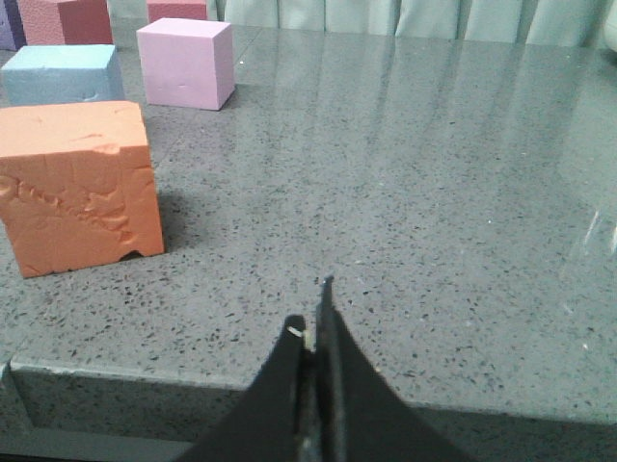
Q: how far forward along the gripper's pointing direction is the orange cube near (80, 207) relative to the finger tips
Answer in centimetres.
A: 9.8 centimetres.
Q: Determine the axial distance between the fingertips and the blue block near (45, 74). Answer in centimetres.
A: 20.6 centimetres.
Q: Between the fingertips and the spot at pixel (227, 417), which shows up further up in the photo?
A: The fingertips.
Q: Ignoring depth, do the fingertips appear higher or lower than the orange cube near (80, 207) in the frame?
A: Lower.
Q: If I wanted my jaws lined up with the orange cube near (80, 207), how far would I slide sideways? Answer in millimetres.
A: Left 102 millimetres.
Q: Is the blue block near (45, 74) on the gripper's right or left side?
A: Left.
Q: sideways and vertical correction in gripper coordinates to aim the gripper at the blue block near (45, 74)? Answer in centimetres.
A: Left 16.3 centimetres and up 5.1 centimetres.
